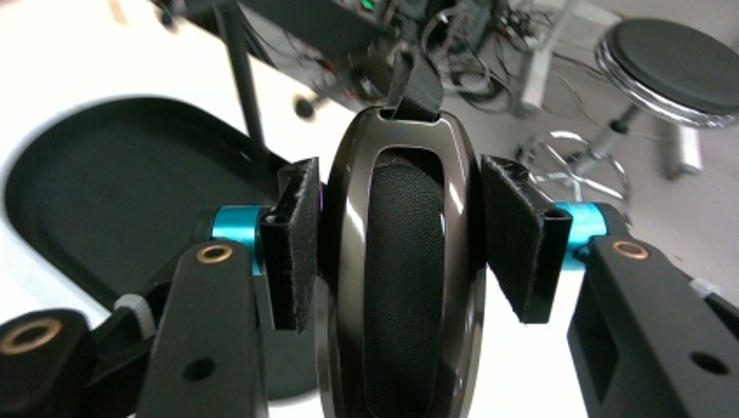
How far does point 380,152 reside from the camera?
4.00 inches

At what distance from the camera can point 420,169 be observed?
0.335 feet

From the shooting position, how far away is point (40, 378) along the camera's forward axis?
0.165ft

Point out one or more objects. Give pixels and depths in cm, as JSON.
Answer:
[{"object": "key fob", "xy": [401, 262], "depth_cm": 9.7}]

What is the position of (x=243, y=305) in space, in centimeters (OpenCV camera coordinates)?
(-2.1, 1.6, 6.2)

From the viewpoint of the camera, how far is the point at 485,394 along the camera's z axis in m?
0.247

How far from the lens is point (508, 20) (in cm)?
166.7

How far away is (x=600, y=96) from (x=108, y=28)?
1.697 m

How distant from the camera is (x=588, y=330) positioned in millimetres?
75

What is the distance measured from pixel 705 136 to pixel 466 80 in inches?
38.18

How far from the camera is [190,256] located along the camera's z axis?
0.242ft

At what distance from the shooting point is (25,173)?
10.82 inches

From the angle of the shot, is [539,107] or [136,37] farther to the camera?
[539,107]

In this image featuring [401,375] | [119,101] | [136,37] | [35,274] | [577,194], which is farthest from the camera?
[577,194]

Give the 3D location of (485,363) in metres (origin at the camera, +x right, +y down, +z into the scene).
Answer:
(0.080, 0.106, 0.258)

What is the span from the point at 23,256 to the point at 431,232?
0.299 m

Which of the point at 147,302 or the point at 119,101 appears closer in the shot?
the point at 147,302
